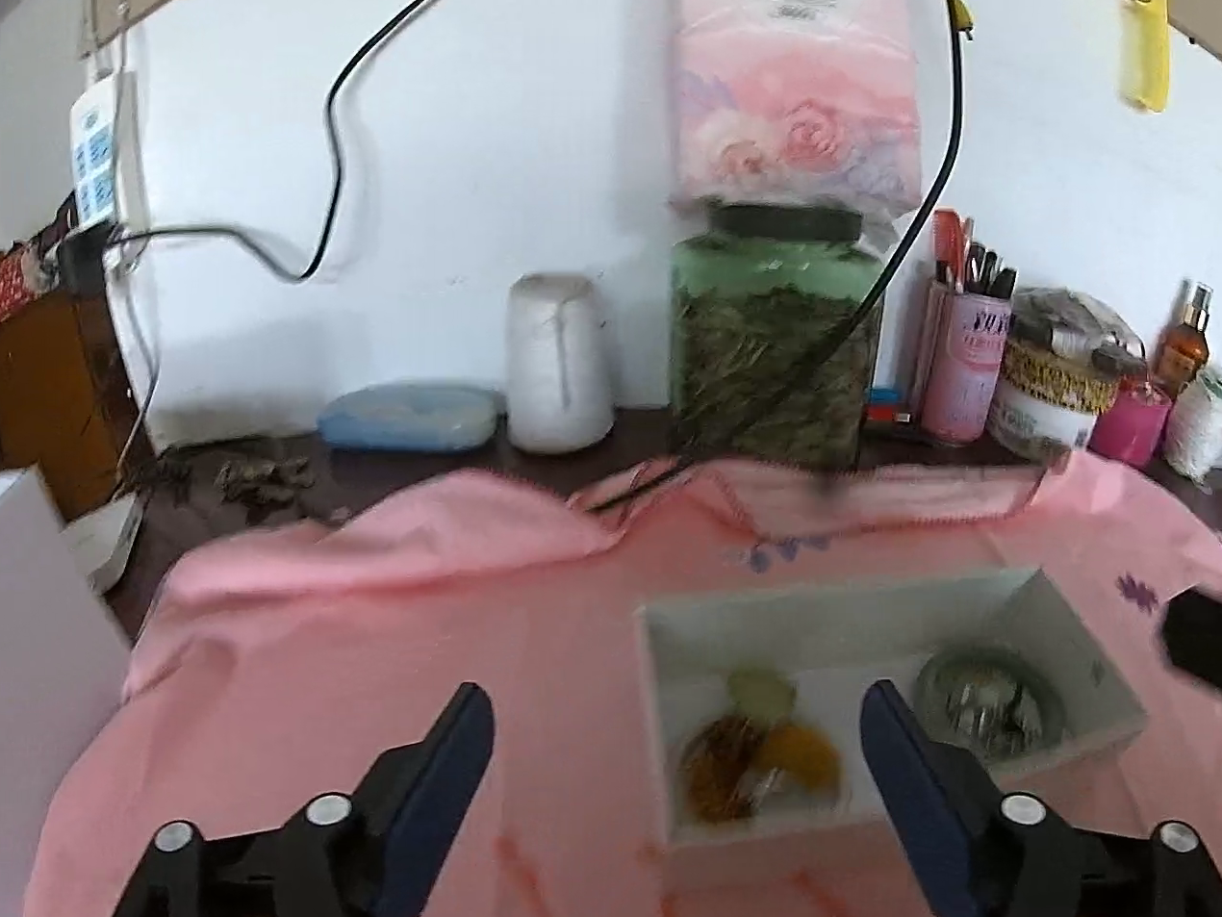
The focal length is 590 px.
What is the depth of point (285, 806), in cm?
17.9
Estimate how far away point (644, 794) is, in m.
0.201
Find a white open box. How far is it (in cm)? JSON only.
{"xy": [879, 628], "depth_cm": 24.0}
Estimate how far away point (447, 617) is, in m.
0.267
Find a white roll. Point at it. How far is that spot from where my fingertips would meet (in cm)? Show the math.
Where the fingertips would meet: pixel (678, 690), depth ≈ 13.1 cm
White roll: pixel (557, 373), depth ≈ 36.6 cm
Forward = object depth - fingertip depth = 36.6 - 13.1 = 23.5 cm
Right of the fingertips ≈ -7.8 cm
Down from the fingertips ≈ -14.0 cm
Total distance = sqrt(forward^2 + right^2 + down^2) = sqrt(23.5^2 + (-7.8)^2 + (-14.0)^2) = 28.4 cm
